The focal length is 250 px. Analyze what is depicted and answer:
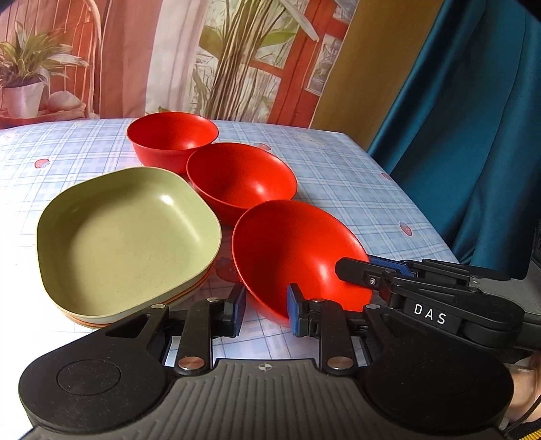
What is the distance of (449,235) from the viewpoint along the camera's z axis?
0.406 m

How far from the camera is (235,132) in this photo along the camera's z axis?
1.366 feet

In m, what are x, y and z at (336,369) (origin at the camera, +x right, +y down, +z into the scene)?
(0.018, 0.037, 0.057)

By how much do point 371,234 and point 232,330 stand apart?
0.918 ft

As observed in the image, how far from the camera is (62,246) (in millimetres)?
157

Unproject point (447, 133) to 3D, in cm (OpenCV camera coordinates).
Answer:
(38.1, -19.6, 41.0)

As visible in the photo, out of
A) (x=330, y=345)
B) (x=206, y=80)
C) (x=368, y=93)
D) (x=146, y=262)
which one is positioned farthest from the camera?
(x=368, y=93)

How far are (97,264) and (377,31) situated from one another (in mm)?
656

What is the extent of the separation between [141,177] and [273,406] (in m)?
0.226

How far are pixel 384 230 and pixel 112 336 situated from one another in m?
0.356

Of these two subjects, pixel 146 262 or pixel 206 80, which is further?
pixel 206 80

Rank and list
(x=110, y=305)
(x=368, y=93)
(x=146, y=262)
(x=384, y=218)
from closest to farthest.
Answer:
(x=110, y=305), (x=146, y=262), (x=384, y=218), (x=368, y=93)

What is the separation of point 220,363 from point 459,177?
527 mm

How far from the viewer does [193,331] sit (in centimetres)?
7.6

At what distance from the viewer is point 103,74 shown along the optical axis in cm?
36.5

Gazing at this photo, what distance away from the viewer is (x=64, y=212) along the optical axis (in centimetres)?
16.7

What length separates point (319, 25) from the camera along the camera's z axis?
1.287 feet

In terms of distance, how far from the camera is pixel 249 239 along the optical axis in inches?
7.67

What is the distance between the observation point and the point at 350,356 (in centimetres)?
6.2

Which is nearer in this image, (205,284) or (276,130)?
(205,284)

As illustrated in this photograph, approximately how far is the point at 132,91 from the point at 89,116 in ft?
0.384

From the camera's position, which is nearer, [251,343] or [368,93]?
[251,343]

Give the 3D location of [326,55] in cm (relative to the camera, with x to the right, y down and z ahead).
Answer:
(13.0, -36.8, 44.8)
